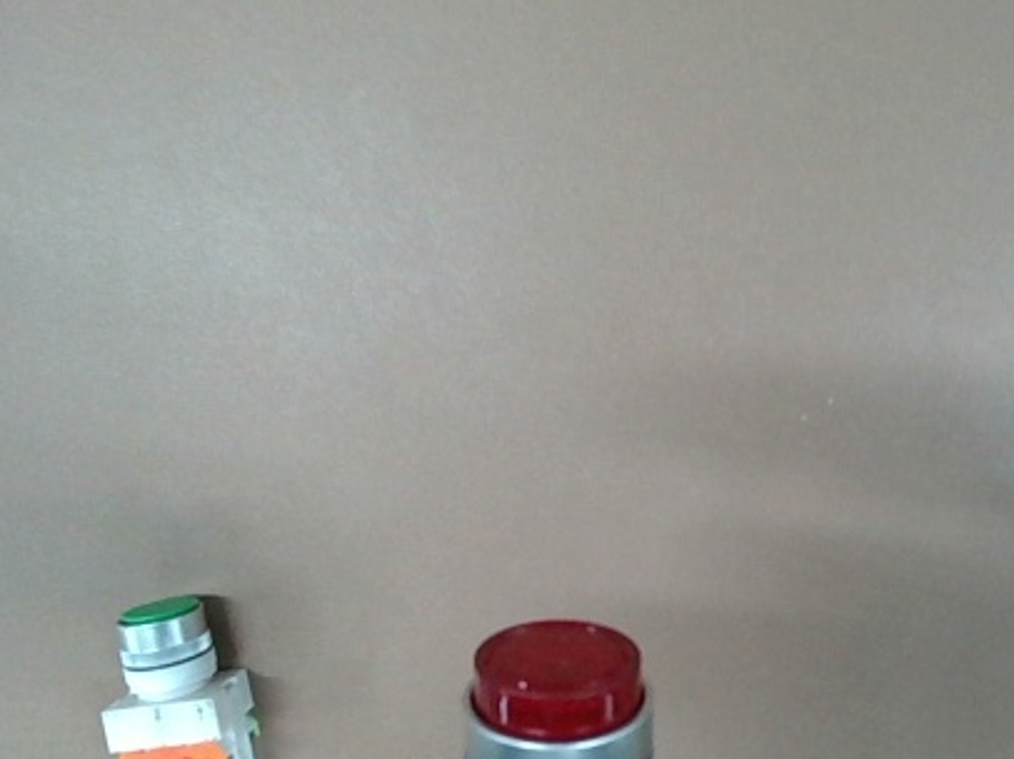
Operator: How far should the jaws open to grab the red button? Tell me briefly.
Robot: Maybe 0.023 m.
